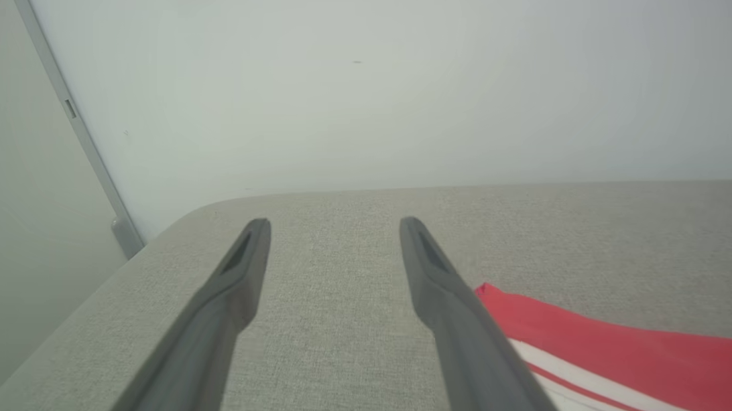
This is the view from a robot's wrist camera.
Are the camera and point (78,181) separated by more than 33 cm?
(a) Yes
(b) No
a

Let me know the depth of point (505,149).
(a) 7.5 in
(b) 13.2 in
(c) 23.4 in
c

